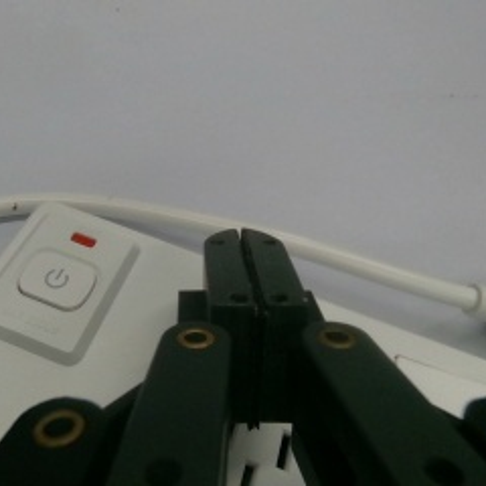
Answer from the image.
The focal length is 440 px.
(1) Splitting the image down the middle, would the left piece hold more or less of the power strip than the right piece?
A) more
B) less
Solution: A
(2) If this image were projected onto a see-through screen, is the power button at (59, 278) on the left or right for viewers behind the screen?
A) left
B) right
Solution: B
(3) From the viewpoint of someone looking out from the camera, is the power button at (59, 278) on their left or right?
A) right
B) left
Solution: B
